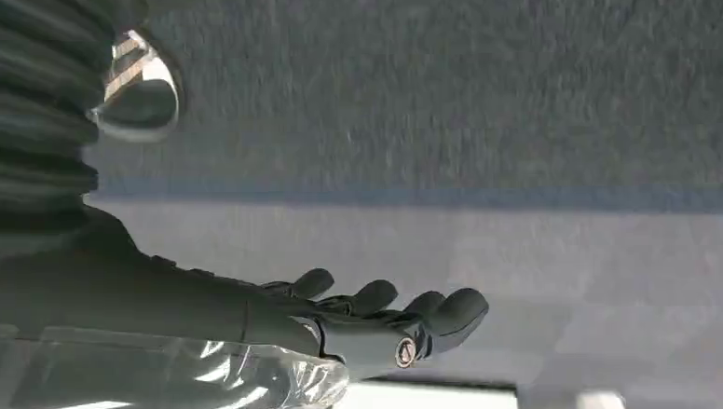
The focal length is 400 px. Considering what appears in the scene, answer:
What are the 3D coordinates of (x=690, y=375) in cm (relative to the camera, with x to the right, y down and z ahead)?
(149.0, 77.7, 178.6)

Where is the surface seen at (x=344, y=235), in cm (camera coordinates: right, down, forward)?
(-5.7, 10.2, 134.4)

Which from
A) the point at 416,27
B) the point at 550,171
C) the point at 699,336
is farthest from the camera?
the point at 699,336

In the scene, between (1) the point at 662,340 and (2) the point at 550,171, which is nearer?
(2) the point at 550,171

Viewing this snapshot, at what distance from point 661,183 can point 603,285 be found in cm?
48.2

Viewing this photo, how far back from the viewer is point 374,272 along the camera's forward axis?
1486mm

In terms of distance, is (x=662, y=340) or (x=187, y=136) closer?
(x=187, y=136)

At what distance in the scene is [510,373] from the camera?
1949 mm

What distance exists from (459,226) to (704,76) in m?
0.692

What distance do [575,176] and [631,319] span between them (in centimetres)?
82.0

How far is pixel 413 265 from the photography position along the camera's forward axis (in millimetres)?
1434

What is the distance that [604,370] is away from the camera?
184.6cm

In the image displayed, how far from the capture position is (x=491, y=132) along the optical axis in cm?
101.9

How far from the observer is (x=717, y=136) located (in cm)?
95.0

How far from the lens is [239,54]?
93.5cm

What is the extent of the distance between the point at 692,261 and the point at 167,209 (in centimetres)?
169.4

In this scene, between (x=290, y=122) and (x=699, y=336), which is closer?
(x=290, y=122)

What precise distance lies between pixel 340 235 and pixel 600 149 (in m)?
0.793

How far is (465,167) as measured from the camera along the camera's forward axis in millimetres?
1104

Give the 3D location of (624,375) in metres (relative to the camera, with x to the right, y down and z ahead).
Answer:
(1.239, 0.808, 1.862)

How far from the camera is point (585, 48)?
0.855 m

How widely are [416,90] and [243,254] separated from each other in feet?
2.875

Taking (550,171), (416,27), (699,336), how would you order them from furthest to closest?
(699,336)
(550,171)
(416,27)
